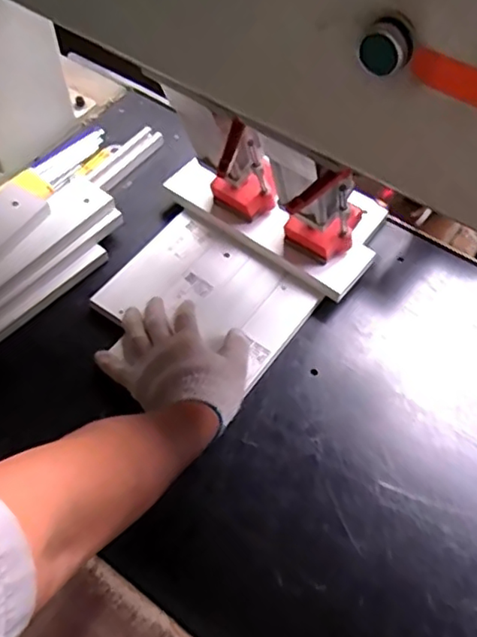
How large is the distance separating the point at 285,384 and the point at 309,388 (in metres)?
0.026

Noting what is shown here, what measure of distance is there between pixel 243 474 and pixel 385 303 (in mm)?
280

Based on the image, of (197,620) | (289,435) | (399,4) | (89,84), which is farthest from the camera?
(89,84)

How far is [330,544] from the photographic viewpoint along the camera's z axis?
1.853ft

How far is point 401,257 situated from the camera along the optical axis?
0.774 metres

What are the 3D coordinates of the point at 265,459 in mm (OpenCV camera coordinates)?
(28, 146, 613)

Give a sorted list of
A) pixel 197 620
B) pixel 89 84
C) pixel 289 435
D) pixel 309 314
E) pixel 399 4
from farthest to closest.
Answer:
pixel 89 84
pixel 309 314
pixel 289 435
pixel 197 620
pixel 399 4

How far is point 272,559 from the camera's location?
1.831ft

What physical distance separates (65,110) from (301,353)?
1.622 feet

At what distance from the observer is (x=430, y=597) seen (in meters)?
0.546

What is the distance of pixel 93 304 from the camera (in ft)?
2.341

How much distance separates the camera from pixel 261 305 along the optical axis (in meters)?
0.698

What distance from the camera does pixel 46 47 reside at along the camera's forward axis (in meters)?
0.751

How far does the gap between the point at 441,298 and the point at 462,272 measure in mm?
53

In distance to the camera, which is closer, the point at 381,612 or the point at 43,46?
the point at 381,612

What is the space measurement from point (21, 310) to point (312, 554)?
41.3 cm

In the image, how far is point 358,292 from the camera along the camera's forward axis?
741mm

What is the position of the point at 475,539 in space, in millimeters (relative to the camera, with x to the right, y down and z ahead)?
(228, 212, 574)

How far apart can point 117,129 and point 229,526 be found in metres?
0.592

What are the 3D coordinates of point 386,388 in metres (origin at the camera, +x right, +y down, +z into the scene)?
(0.164, 0.078, 0.667)

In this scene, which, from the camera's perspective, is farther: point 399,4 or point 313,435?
point 313,435

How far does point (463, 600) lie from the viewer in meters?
0.544
